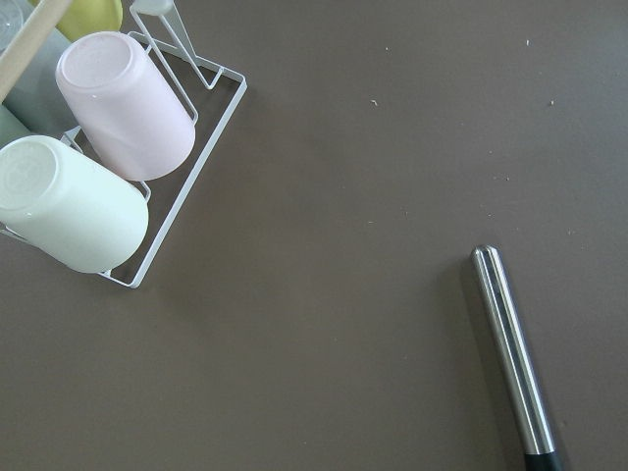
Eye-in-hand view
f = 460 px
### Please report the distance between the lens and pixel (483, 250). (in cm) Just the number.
40.0

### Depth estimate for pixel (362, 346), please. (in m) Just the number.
0.395

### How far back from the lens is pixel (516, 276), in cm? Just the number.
41.0

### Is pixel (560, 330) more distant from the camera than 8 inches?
yep

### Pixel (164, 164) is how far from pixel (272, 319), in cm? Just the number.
16.0

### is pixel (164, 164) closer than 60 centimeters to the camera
yep

